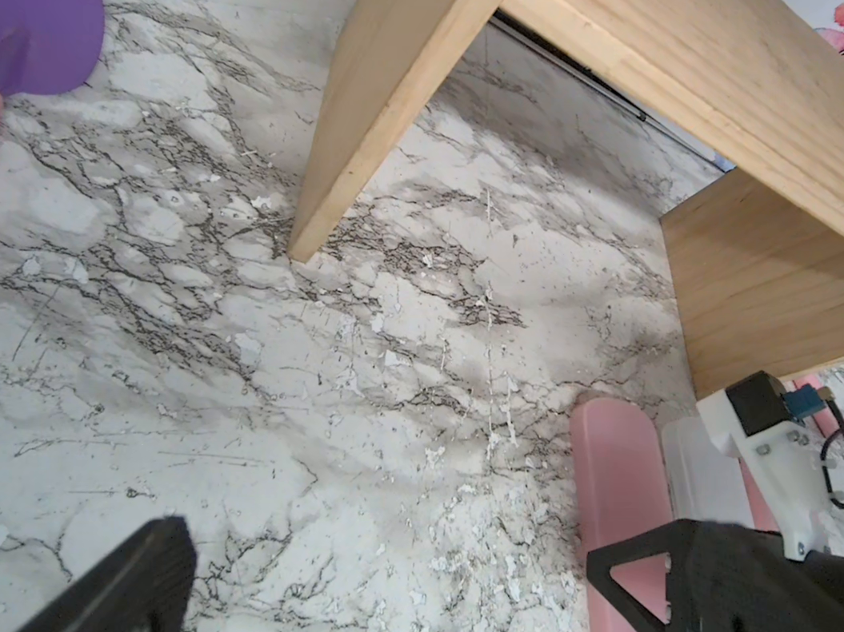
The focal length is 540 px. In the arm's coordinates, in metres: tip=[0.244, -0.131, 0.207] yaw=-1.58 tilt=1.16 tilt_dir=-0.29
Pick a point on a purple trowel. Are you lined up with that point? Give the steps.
Purple trowel: at (15, 13)
Going straight down, the gripper lands at: (192, 604)
Error right in the picture ~ -0.158 m
Error up in the picture ~ 0.248 m
Picture right, in the arm's axes = (cos(yaw), sin(yaw)) = (cos(-1.58), sin(-1.58)) = (-0.009, -1.000)
Picture up, in the arm's axes = (-sin(yaw), cos(yaw)) = (1.000, -0.009)
Move = error right * picture right + error up * picture up = -0.158 * (-0.009, -1.000) + 0.248 * (1.000, -0.009) = (0.249, 0.156) m
New position = tip + move = (0.244, -0.131) + (0.249, 0.156) = (0.493, 0.025) m
Length of the move = sqrt(0.249**2 + 0.156**2) = 0.294 m
Lined up (within 0.02 m)? 0.294 >= 0.02, so no
